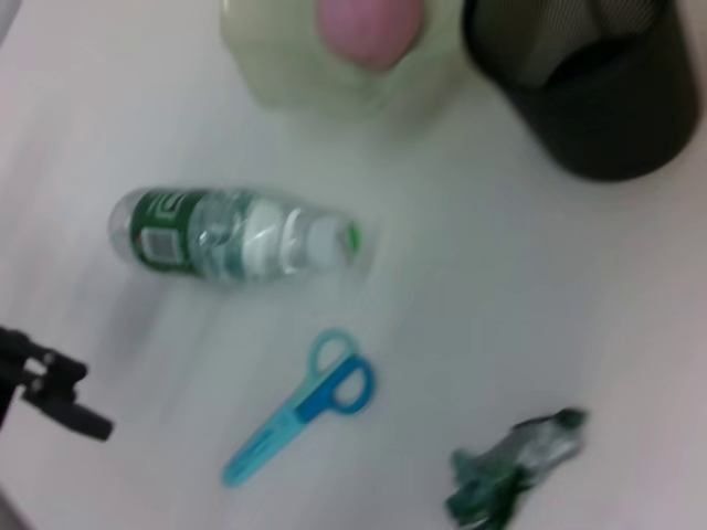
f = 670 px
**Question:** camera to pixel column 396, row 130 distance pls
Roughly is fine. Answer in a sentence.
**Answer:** The camera sees pixel column 396, row 130 at a depth of 41 centimetres.

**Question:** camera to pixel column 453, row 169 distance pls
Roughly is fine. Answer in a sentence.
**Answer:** The camera sees pixel column 453, row 169 at a depth of 39 centimetres.

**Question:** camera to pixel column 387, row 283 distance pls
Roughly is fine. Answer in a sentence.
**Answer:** The camera sees pixel column 387, row 283 at a depth of 39 centimetres.

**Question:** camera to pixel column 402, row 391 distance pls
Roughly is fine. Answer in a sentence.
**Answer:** The camera sees pixel column 402, row 391 at a depth of 37 centimetres.

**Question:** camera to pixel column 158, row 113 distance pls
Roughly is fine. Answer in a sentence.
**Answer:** The camera sees pixel column 158, row 113 at a depth of 55 centimetres.

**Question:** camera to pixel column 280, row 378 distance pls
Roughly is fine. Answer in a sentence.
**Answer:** The camera sees pixel column 280, row 378 at a depth of 41 centimetres.

